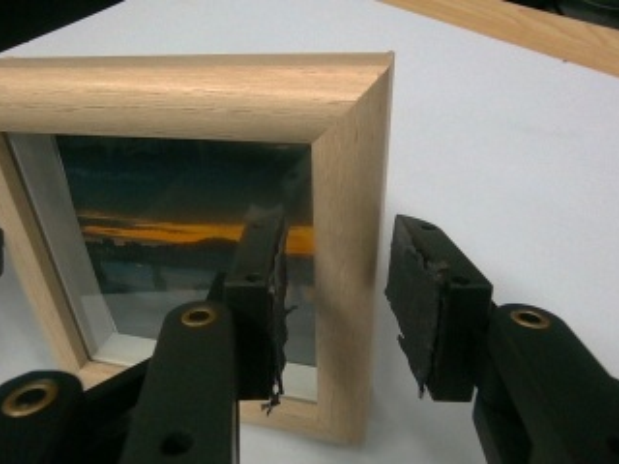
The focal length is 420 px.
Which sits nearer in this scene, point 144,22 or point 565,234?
point 565,234

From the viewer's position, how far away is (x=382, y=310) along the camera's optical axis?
0.183 metres

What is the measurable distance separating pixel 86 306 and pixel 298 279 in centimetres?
9.4

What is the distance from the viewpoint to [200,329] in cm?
6.4

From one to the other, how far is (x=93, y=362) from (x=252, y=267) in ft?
0.379

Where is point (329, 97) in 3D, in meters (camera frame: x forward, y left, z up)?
(0.072, -0.003, 0.023)

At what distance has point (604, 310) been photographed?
172mm

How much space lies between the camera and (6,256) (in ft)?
0.736

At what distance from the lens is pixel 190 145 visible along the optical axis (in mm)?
88

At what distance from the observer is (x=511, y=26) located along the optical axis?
0.356 metres

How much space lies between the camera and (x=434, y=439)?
0.488ft

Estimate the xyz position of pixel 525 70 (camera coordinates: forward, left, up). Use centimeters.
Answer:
(28.0, -14.2, 10.7)

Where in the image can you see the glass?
[178, 194]

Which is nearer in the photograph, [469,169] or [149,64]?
[149,64]

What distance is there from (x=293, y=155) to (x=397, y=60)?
0.847 ft

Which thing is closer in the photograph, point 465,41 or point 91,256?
point 91,256

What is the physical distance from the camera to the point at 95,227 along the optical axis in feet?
0.432
